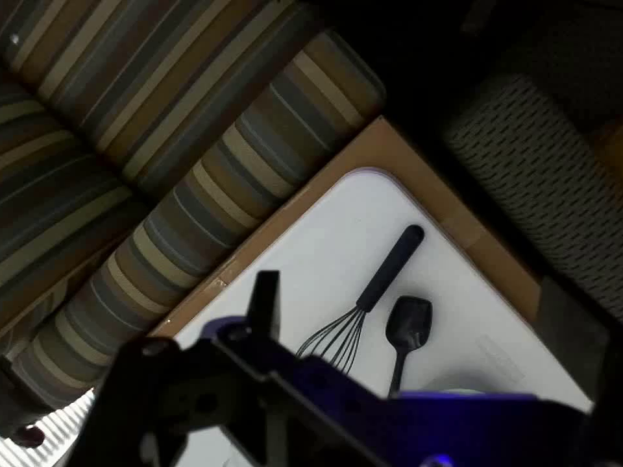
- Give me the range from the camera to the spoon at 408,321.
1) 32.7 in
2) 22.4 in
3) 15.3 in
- 2
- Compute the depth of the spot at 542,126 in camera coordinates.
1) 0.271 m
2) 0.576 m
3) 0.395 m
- 2
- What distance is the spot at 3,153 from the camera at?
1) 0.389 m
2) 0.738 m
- 2
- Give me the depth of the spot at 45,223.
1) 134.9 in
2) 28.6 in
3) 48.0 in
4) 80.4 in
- 2
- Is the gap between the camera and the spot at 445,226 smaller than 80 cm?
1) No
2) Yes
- 2
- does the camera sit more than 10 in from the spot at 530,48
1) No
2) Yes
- 2
